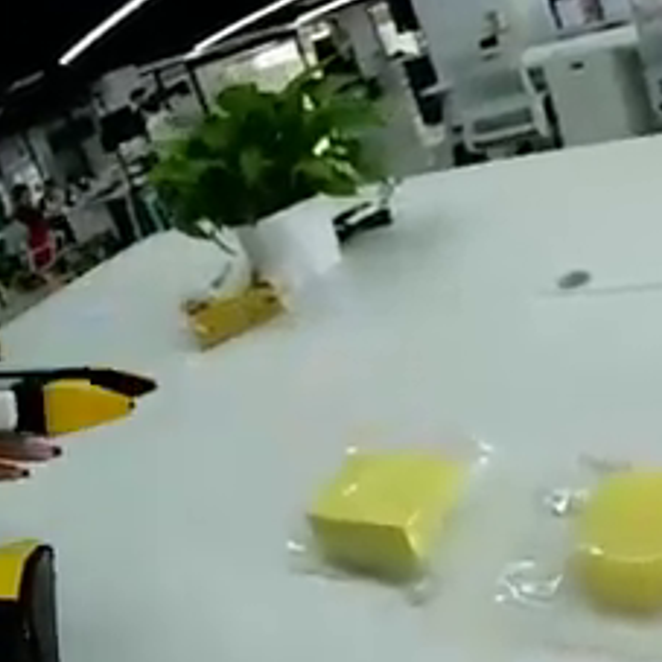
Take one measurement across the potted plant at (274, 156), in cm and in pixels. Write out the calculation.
Real size ~ 27.3 cm
Edges: (235, 234), (316, 73)
Size in the image = sqrt((316 - 235)**2 + (234 - 73)**2) = 180 px
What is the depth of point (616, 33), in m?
3.278
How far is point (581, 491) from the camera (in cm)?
37.4
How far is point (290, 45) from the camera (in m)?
5.300
